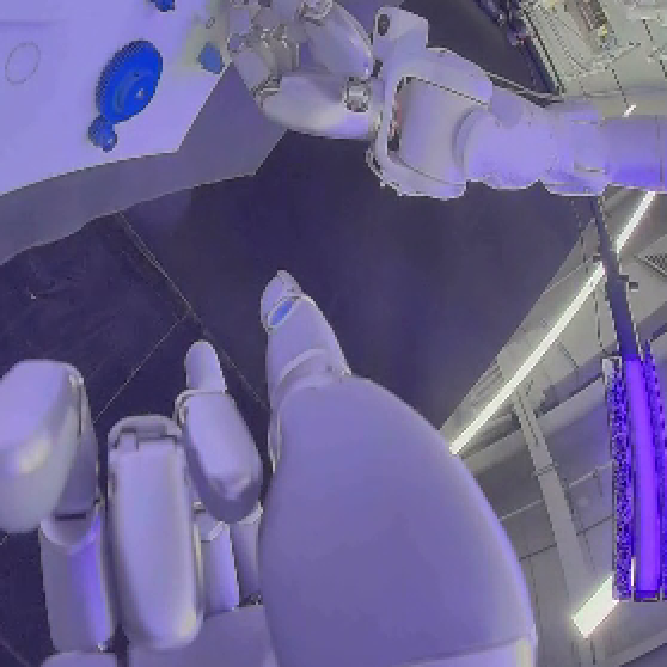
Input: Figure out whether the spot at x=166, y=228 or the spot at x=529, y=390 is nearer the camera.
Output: spot at x=166, y=228
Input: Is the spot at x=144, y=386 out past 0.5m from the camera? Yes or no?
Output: Yes.
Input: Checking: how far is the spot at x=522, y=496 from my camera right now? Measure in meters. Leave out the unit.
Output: 2.48
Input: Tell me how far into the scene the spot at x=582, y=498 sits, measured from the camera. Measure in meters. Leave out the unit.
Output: 2.12
